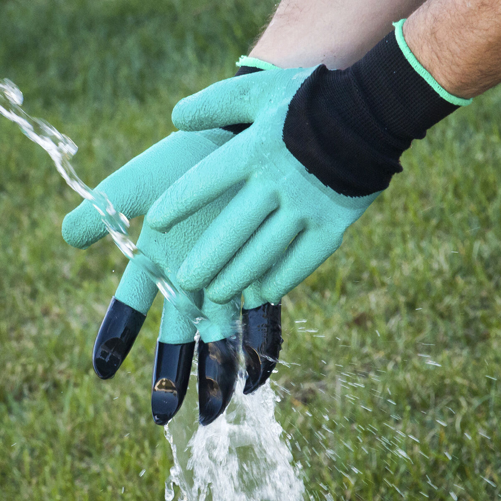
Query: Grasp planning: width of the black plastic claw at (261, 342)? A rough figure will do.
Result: 1 inch
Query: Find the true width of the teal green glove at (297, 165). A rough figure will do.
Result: 5 inches
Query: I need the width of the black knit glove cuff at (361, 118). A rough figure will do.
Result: 3 inches
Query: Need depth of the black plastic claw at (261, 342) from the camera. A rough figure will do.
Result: 28 inches
